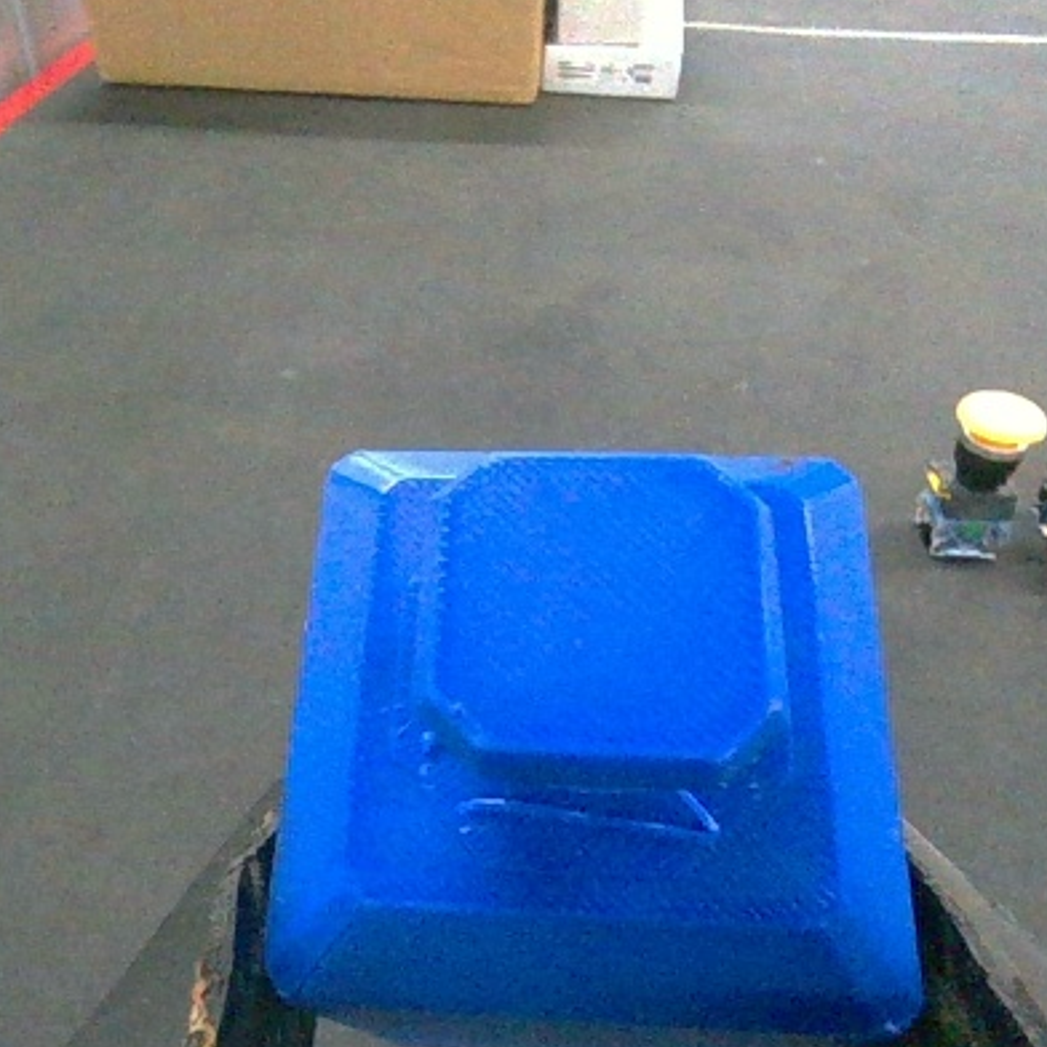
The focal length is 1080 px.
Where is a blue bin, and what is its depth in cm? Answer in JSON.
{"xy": [591, 815], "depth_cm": 7.1}
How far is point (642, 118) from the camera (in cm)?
108.3
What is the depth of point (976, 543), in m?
0.535
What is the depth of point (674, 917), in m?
0.070
